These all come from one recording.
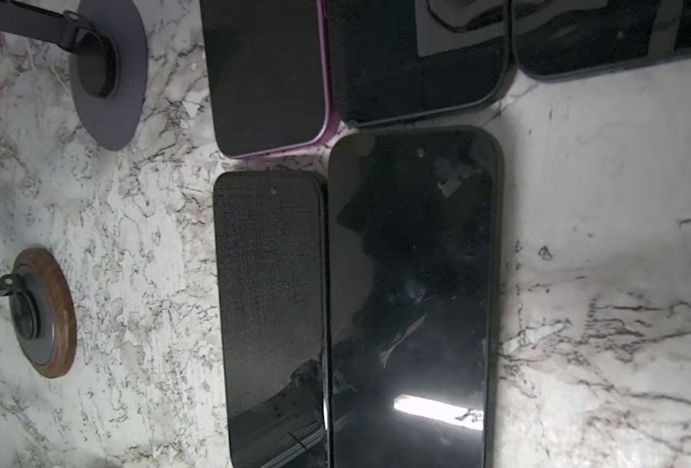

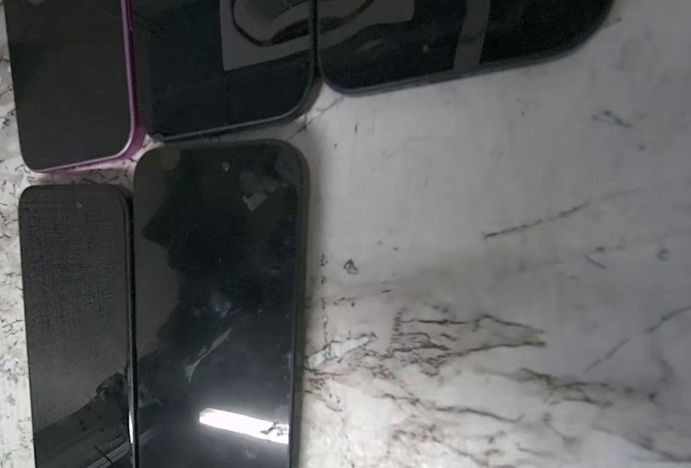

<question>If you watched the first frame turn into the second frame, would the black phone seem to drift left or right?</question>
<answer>Left.</answer>
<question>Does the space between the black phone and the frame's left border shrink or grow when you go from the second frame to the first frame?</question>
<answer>Grow.</answer>
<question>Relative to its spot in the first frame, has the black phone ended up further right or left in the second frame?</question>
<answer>Left.</answer>
